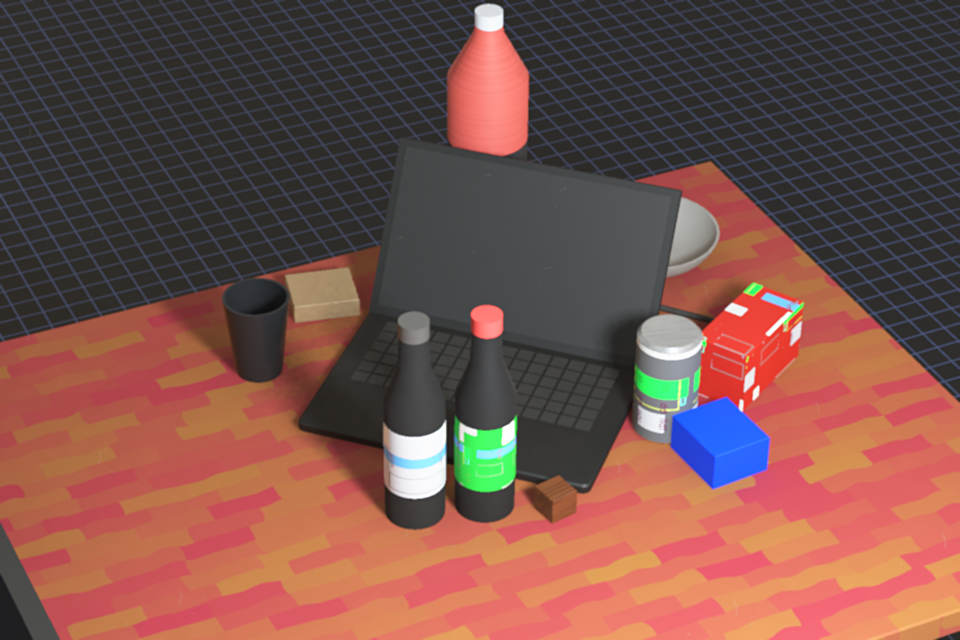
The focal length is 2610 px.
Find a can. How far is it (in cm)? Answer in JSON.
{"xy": [665, 374], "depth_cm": 262.4}
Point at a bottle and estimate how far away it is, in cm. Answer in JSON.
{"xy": [485, 425], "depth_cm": 250.4}
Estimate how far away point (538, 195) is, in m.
2.791
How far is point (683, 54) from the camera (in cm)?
485.9
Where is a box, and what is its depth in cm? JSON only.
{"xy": [749, 345], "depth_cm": 269.9}
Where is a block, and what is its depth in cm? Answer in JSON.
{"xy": [555, 499], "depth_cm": 255.9}
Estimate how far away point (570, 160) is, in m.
4.551
